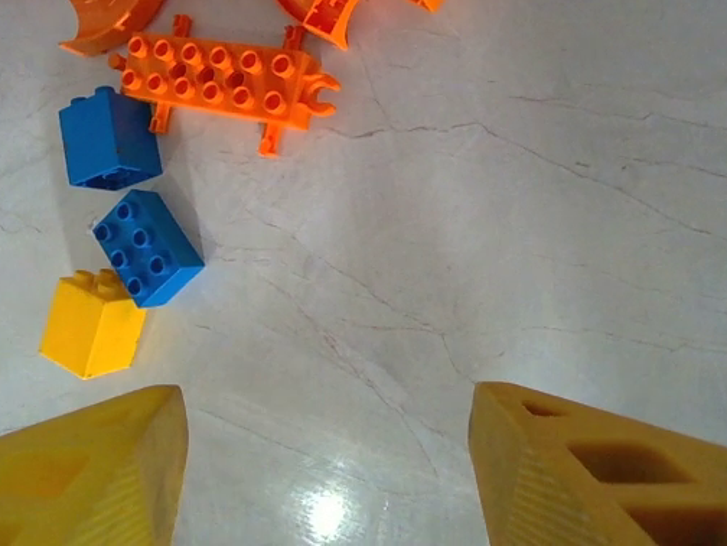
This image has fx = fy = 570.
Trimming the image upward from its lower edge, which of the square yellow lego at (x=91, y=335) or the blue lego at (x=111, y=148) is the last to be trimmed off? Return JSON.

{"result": "the blue lego"}

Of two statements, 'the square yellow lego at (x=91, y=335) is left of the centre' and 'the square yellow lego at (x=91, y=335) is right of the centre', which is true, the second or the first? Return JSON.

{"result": "the first"}

